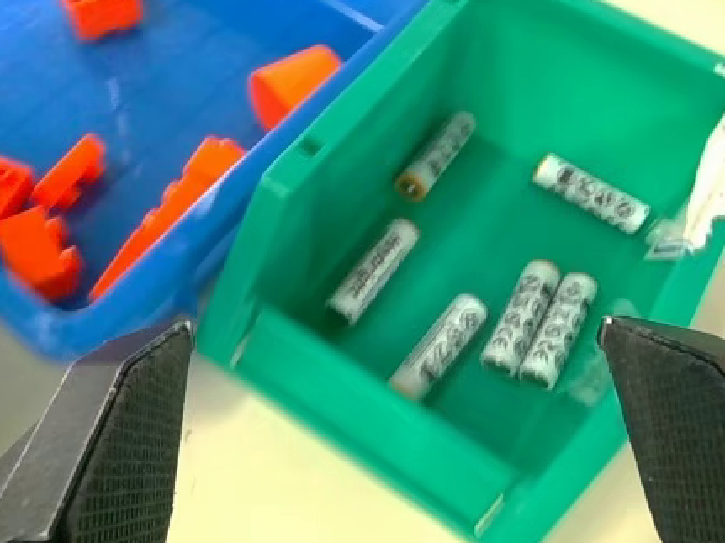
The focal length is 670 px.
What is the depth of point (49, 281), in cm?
23.7
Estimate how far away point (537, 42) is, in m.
0.259
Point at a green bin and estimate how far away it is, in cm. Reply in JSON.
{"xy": [320, 384], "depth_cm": 21.6}
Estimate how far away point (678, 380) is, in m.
0.081
